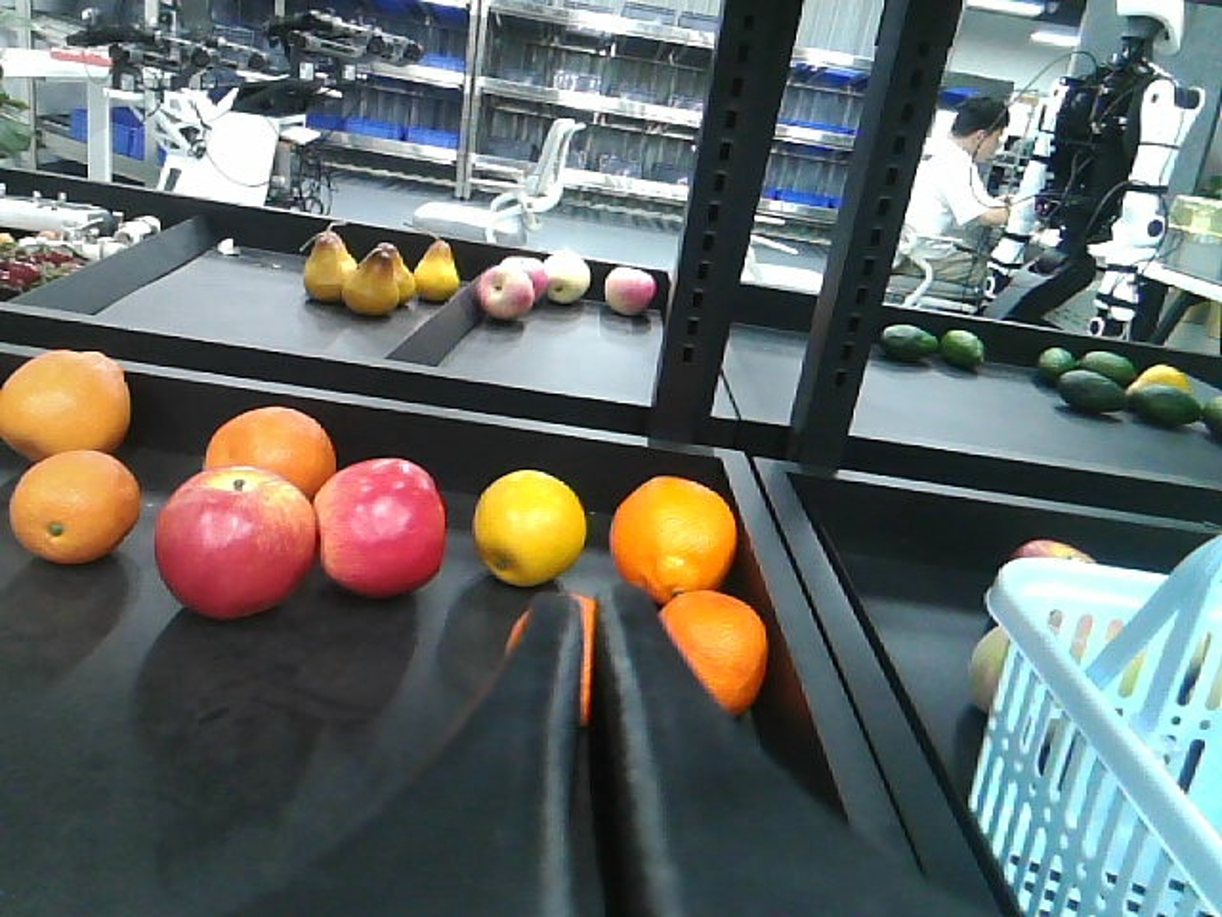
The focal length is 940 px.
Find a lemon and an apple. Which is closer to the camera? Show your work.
Lemon: pixel (527, 526), depth ≈ 66.6 cm
Apple: pixel (235, 535), depth ≈ 57.3 cm
Depths: 57.3 < 66.6
Closer: apple
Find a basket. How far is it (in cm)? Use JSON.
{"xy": [1096, 788], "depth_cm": 40.3}
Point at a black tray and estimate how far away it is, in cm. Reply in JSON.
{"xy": [188, 759], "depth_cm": 48.8}
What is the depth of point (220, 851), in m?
0.438
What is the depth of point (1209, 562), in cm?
35.5
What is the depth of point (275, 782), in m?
0.483
